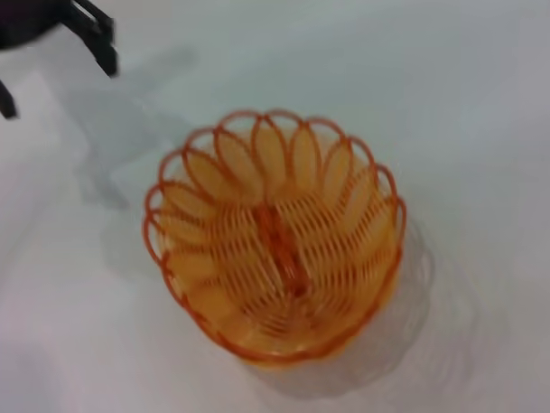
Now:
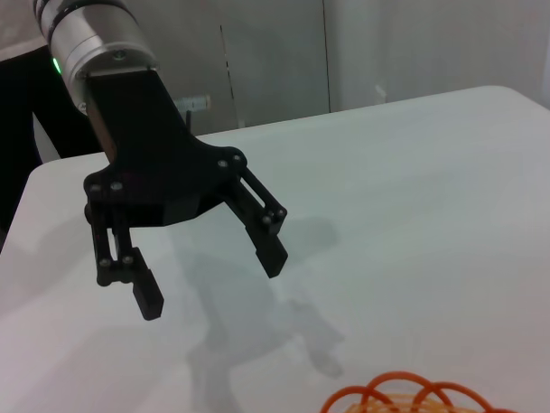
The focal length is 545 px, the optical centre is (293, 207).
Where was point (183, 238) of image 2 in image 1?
[61, 81]
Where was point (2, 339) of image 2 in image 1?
out of view
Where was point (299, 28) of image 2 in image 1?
out of view
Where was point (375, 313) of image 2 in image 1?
[234, 99]
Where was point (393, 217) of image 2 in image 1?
[244, 26]
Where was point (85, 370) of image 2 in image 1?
[2, 191]
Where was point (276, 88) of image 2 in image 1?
out of view
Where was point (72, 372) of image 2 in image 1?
out of view
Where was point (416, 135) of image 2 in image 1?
out of view
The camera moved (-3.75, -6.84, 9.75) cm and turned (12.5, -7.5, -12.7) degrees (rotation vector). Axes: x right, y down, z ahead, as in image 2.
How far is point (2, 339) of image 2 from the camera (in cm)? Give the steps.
In image 1: out of view, so can't triangulate
Estimated depth ≈ 40.3 cm
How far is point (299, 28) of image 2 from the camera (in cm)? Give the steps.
In image 1: out of view, so can't triangulate
Estimated depth ≈ 180.3 cm
